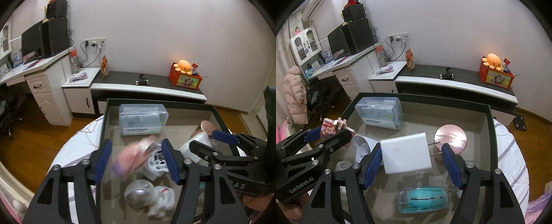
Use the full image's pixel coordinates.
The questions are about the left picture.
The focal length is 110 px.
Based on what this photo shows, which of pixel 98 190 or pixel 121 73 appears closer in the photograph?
pixel 98 190

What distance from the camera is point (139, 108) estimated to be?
0.636 feet

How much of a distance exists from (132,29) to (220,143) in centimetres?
111.6

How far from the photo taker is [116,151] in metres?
0.189

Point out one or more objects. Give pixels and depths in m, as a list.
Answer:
- charger (186, 150): 0.159 m
- dark-rimmed tray (155, 101): 0.222 m

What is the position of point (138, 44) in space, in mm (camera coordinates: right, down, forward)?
(27, -710, 925)

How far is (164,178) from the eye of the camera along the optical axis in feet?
0.522

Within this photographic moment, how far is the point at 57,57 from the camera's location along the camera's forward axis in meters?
0.626

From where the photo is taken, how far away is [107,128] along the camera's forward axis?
0.647ft

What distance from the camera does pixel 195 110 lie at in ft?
0.799

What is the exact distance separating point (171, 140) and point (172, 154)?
142 millimetres

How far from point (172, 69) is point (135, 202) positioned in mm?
1214

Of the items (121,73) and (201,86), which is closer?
(121,73)

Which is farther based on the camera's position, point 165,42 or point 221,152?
point 165,42

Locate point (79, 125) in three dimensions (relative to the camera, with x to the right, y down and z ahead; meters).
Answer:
(-0.631, 0.129, 1.064)

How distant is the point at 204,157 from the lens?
0.317 ft

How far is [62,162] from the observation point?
15.4 cm

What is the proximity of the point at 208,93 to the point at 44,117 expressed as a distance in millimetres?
2398
